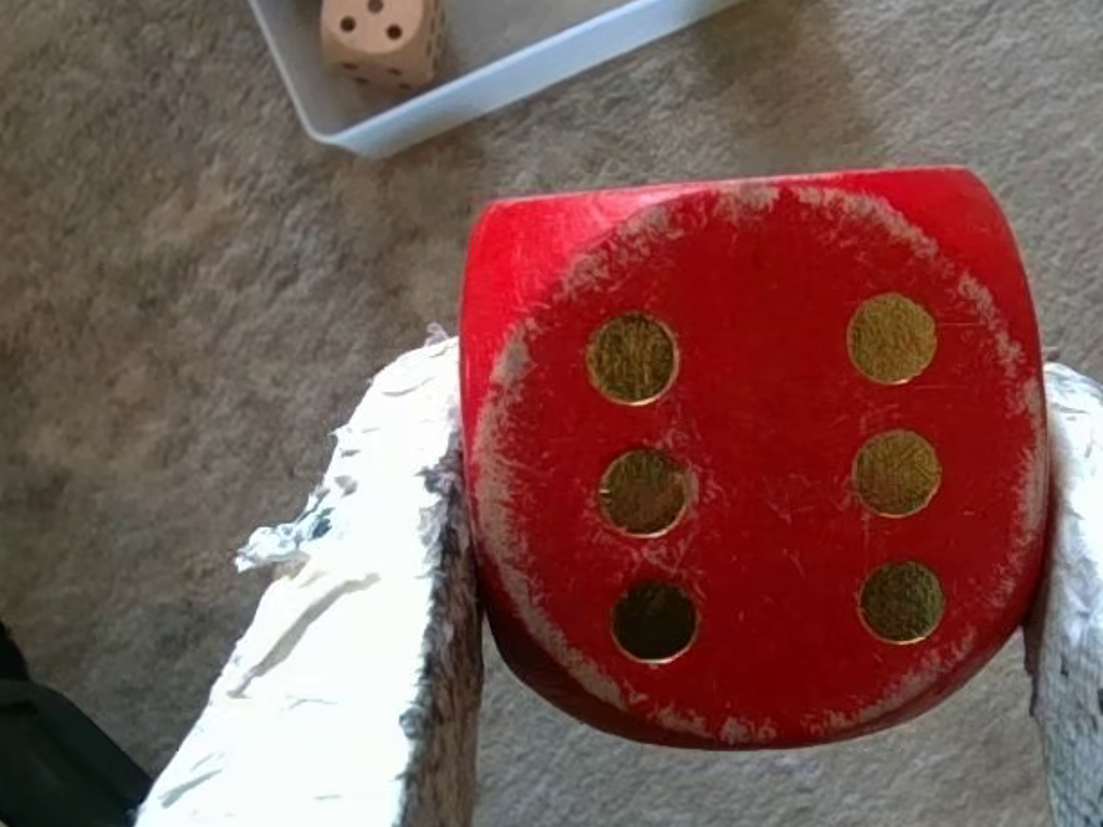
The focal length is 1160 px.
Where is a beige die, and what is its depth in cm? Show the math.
Pixel: (380, 2)
Edges: (322, 21), (439, 21)
Span in the image = 439 - 322 = 117 px
Physical span ≈ 5.4 cm
Distance from the camera = focal length · physical span / span in the image = 1160 · 5.4 / 117 = 53.5 cm
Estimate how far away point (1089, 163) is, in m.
0.592
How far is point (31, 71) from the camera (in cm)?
58.9
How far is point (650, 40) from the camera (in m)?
0.584
